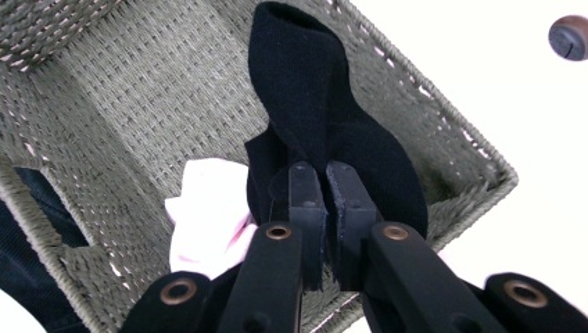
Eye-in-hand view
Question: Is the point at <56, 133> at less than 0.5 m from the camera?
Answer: Yes

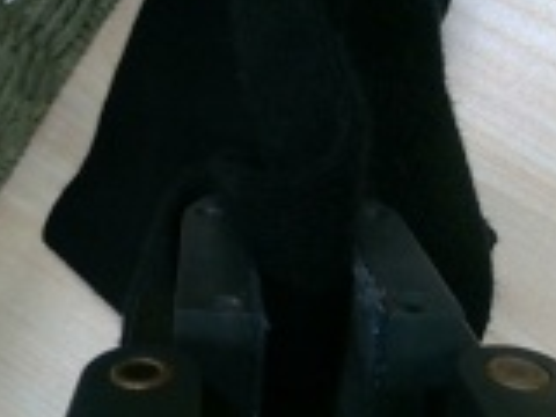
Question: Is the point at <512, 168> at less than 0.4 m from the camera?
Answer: Yes

